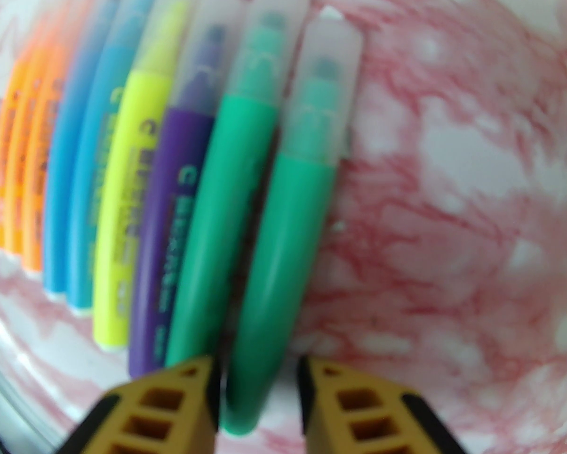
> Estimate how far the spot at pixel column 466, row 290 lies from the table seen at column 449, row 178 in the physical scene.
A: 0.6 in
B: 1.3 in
B: 1.3 in
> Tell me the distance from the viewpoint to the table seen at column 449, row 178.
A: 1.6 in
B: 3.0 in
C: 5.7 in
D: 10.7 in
B: 3.0 in
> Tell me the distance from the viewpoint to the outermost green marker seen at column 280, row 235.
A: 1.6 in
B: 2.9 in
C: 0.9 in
B: 2.9 in
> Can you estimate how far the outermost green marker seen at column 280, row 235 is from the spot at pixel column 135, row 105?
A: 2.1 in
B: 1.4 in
A: 2.1 in
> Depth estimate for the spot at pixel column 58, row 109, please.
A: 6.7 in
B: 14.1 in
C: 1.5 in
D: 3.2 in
D: 3.2 in
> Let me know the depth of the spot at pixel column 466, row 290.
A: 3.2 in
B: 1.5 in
A: 3.2 in
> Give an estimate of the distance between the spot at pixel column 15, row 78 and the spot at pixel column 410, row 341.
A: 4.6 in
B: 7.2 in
B: 7.2 in
